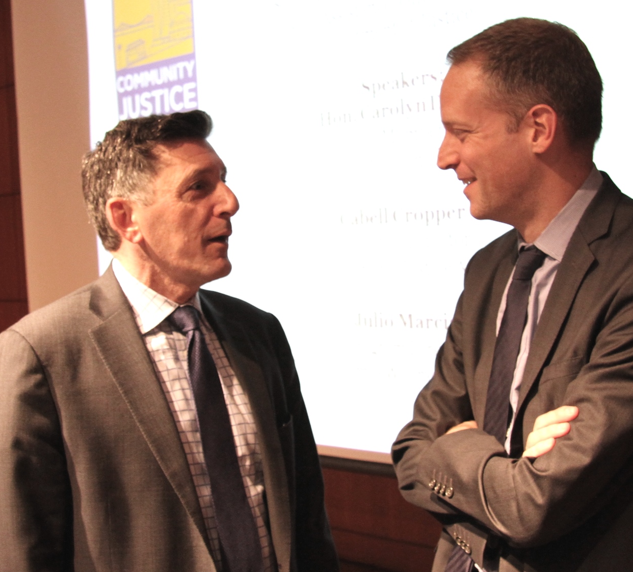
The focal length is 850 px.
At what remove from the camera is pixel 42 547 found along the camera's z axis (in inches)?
58.6

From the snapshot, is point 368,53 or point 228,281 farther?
point 228,281

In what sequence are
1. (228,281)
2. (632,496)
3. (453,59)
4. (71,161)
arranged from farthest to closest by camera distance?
(71,161) > (228,281) > (453,59) > (632,496)

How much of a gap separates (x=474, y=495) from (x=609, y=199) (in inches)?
21.8

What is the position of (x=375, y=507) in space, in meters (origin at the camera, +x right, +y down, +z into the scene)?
(0.29, 1.10, 4.16)

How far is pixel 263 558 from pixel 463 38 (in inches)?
83.3

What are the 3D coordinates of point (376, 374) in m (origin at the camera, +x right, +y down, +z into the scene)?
(0.25, 0.36, 3.47)

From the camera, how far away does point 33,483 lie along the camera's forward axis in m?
1.49

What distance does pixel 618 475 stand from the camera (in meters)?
1.29

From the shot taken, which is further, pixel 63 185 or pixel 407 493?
pixel 63 185

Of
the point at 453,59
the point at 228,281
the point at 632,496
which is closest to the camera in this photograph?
the point at 632,496

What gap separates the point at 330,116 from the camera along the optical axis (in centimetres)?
357

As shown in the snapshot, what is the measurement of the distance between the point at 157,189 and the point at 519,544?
95 cm

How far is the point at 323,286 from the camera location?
366cm

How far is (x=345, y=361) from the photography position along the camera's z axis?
11.7ft

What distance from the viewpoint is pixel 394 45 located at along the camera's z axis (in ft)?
10.8

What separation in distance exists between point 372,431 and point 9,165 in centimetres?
405

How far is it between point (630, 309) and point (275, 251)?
2.63m

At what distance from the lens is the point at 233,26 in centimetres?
389

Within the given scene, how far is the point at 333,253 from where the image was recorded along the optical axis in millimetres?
3617

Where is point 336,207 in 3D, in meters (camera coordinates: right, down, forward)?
(0.09, -0.33, 3.60)

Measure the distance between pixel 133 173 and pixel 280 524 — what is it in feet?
2.46

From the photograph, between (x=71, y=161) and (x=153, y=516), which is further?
(x=71, y=161)
